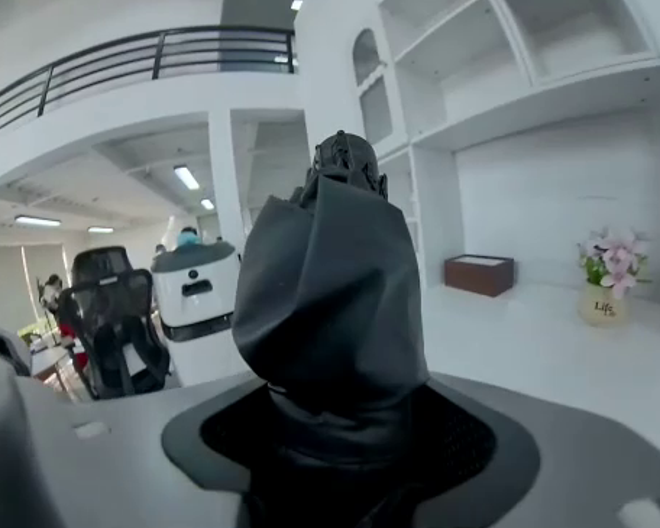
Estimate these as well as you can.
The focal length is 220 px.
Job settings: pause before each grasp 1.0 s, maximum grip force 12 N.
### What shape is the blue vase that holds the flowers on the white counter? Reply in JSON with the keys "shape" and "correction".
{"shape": "rounded", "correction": "The vase is cream or pale yellow, not blue."}

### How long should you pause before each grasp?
1.0 s

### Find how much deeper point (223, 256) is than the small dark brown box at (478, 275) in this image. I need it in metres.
approximately 0.637 metres

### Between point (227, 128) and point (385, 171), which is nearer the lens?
point (385, 171)

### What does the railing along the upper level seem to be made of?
Dark painted metal

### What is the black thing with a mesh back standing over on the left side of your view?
It is an office chair.

